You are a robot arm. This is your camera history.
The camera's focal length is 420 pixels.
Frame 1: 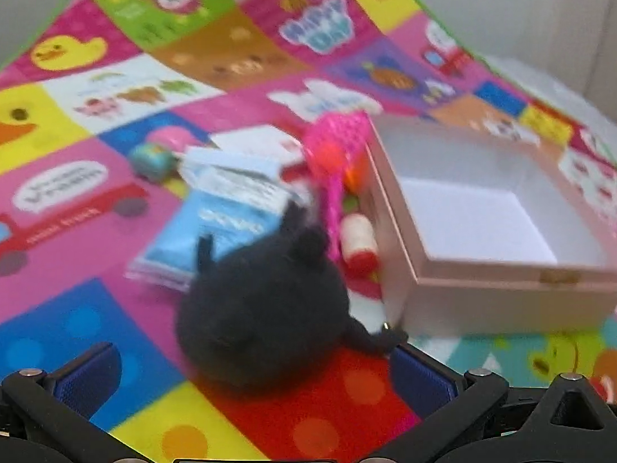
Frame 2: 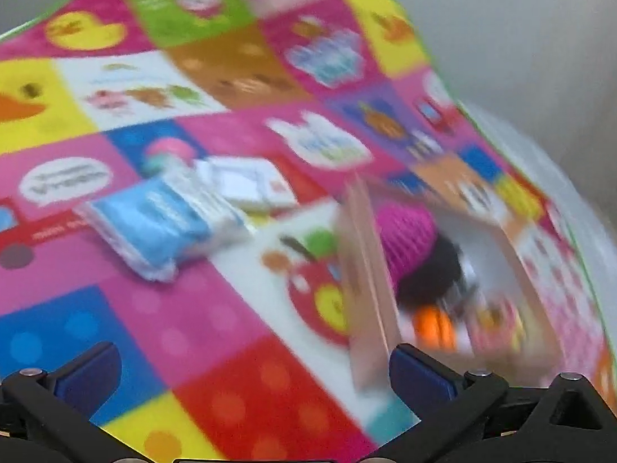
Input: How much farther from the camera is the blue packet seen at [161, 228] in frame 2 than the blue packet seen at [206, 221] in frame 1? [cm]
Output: 4.3 cm
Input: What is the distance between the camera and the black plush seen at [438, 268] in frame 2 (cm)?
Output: 34.7 cm
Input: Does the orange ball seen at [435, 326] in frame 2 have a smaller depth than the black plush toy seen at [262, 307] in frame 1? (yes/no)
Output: no
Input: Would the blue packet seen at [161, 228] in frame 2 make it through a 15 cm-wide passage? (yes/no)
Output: yes
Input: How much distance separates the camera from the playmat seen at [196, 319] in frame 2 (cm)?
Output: 30.5 cm
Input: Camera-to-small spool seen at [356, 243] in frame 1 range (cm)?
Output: 29.0 cm
